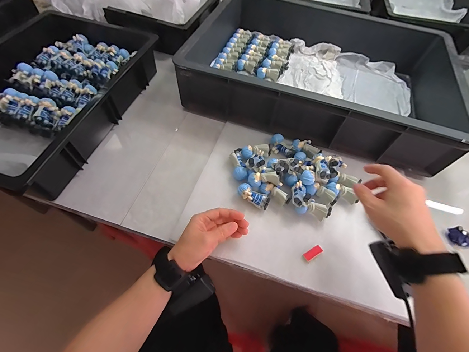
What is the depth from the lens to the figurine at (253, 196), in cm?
43.1
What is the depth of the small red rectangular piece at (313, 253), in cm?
39.2
